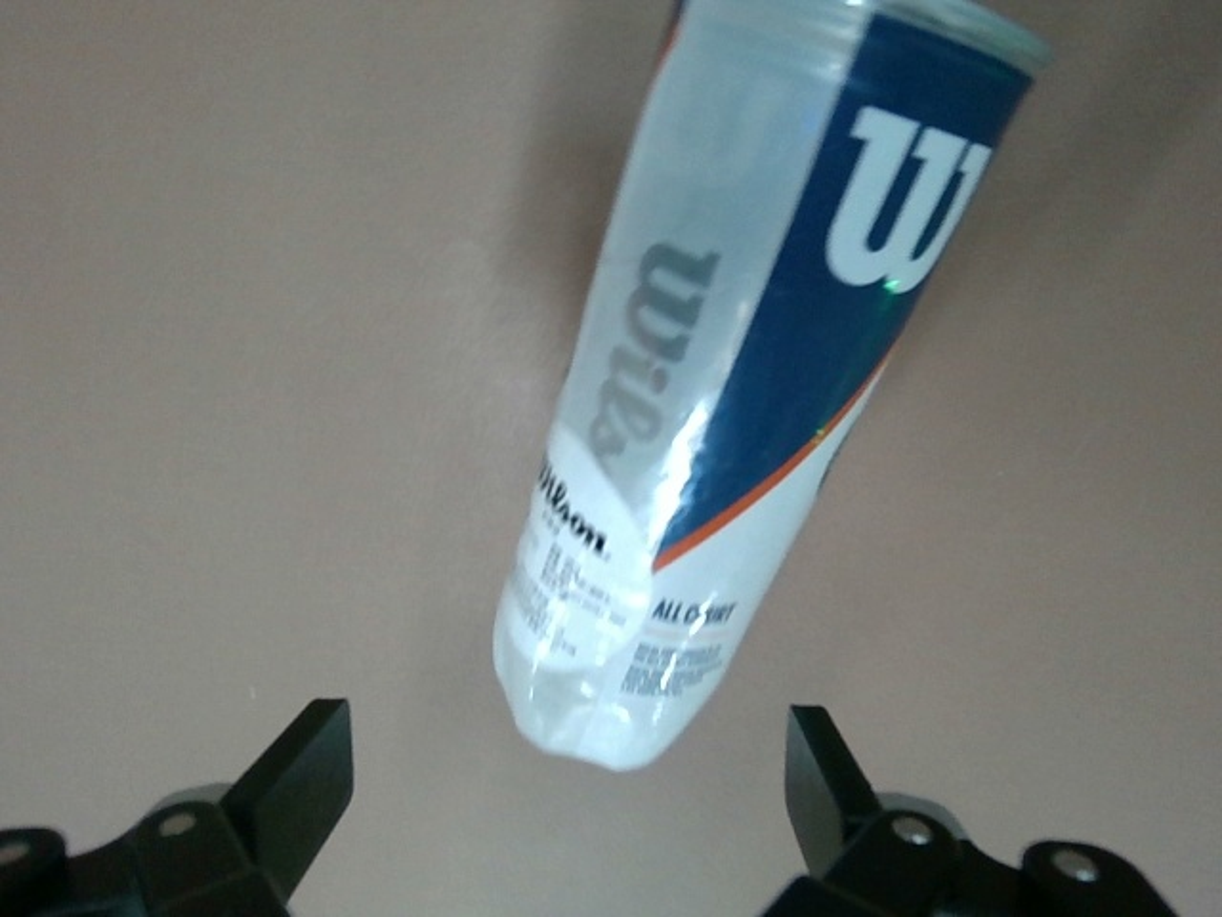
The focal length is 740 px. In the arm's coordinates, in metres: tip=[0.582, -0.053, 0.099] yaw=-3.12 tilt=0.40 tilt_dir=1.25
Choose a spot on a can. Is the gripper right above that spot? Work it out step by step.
Can: pixel (816, 142)
Spot straight below the gripper: (596, 640)
Offset right in the image ≈ 0.045 m
Offset up in the image ≈ 0.121 m
Image right, in the arm's axes = (cos(yaw), sin(yaw)) = (cos(-3.12), sin(-3.12)) = (-1.000, -0.022)
Image up, in the arm's axes = (-sin(yaw), cos(yaw)) = (0.022, -1.000)
Move = offset right · image right + offset up · image up = 0.045 · (-1.000, -0.022) + 0.121 · (0.022, -1.000) = (-0.042, -0.122) m
New position = tip + move = (0.582, -0.053) + (-0.042, -0.122) = (0.540, -0.175) m
Length of the move = √((-0.042)² + (-0.122)²) = 0.129 m
Lined up (within 0.02 m)? 0.129 ≥ 0.02, so no
